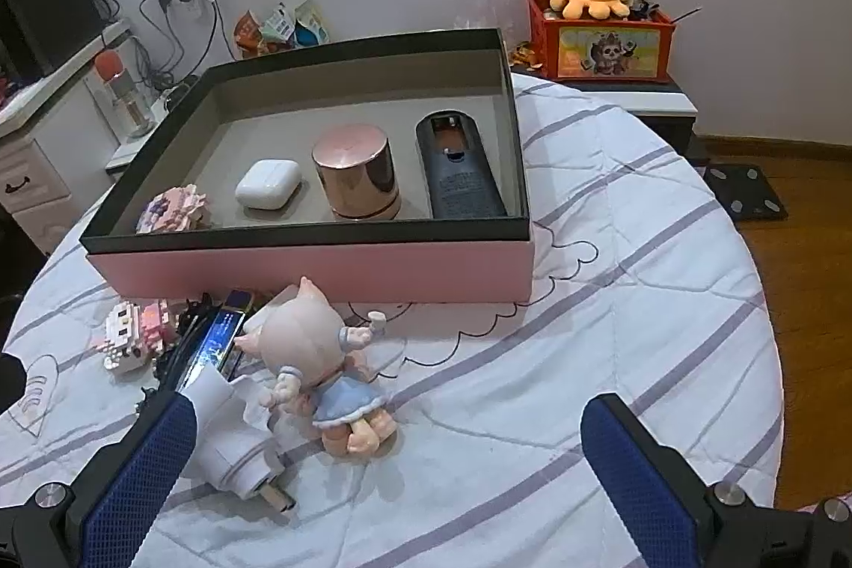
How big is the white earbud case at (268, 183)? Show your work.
Physical size ≈ 4.4 cm
Edges: (250, 207), (288, 159)
Size in pixels = √((288 - 250)² + (207 - 159)²) = 61 px
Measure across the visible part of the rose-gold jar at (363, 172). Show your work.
Physical size ≈ 4.3 cm
Edges: (321, 182), (393, 166)
Size in pixels = √((393 - 321)² + (182 - 166)²) = 74 px
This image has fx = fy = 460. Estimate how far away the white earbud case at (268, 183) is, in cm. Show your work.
Depth = focal length · physical size / size in pixels = 460 · 4.4 / 61 = 33.2 cm
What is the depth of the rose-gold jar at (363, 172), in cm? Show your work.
Depth = focal length · physical size / size in pixels = 460 · 4.3 / 74 = 26.7 cm
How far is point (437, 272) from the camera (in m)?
0.233
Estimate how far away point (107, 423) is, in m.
0.232
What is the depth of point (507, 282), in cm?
23.1
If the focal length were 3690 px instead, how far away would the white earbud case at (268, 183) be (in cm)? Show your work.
Depth = focal length · physical size / size in pixels = 3690 · 4.4 / 61 = 266.2 cm
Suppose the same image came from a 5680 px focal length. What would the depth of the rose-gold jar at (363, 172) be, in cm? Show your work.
Depth = focal length · physical size / size in pixels = 5680 · 4.3 / 74 = 330.1 cm
